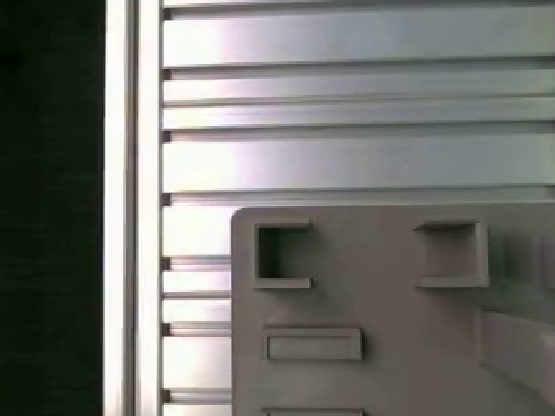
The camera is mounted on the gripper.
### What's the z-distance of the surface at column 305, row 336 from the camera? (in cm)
38.4 cm

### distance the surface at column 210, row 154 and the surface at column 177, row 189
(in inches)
1.2 in

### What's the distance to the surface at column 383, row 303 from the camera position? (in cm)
38.7 cm

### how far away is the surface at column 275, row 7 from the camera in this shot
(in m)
0.407 m

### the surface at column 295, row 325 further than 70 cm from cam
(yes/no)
No

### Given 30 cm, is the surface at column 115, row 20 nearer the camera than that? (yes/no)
No

